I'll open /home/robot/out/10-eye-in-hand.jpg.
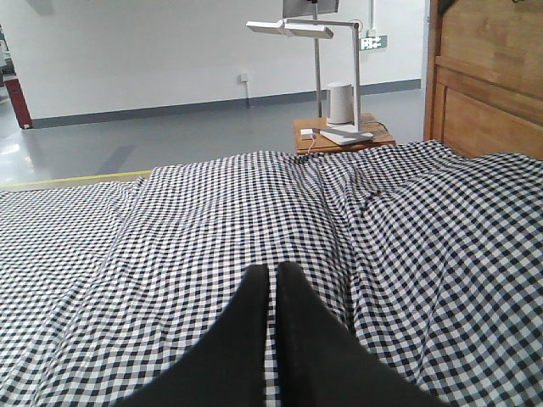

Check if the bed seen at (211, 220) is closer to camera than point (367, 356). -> no
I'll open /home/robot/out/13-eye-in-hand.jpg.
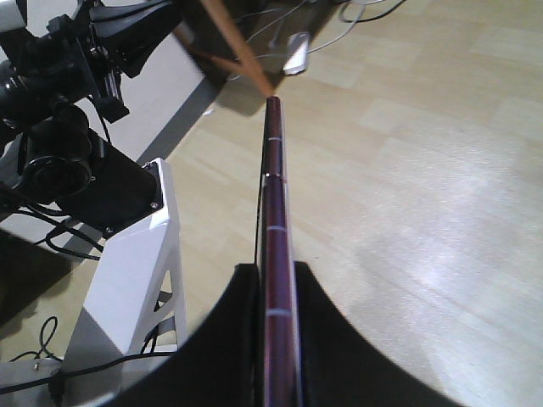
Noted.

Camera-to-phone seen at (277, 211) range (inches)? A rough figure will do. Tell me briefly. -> Somewhere near 5 inches.
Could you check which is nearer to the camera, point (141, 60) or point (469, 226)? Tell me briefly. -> Point (141, 60).
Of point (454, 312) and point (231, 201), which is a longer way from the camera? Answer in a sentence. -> Point (231, 201) is further away.
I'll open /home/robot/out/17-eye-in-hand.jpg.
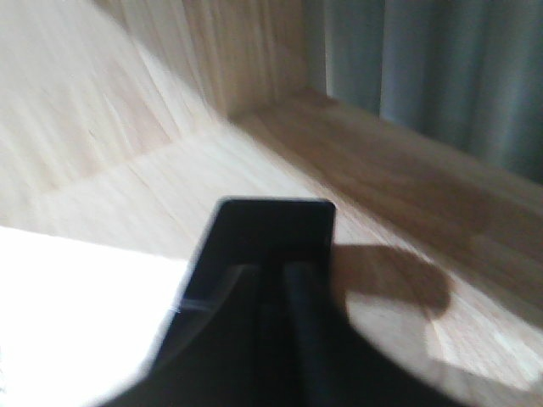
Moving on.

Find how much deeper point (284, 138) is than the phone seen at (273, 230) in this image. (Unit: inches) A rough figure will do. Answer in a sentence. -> Point (284, 138) is 5 inches farther back.
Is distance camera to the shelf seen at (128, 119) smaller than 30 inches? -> yes
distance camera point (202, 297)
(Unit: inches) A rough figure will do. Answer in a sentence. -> I'd estimate 7 inches.
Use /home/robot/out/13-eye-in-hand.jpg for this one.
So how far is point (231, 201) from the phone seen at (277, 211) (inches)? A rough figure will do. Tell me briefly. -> roughly 54 inches
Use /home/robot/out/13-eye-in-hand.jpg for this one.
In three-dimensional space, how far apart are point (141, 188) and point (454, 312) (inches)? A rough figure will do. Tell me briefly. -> roughly 32 inches
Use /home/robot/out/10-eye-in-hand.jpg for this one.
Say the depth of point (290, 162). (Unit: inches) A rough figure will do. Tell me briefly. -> Looks like 54 inches.
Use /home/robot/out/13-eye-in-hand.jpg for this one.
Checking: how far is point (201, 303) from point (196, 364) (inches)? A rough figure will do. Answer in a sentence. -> It comes to 52 inches.
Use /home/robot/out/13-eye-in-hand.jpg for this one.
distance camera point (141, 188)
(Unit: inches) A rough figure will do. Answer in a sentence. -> It's roughly 22 inches from the lens.
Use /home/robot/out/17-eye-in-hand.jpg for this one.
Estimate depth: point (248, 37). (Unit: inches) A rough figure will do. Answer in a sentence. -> I'd estimate 14 inches.
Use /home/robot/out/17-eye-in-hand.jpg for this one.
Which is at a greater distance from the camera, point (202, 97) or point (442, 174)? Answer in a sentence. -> It's point (202, 97).
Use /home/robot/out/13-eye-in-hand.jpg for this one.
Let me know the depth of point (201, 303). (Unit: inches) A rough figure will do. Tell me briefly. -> Maybe 52 inches.
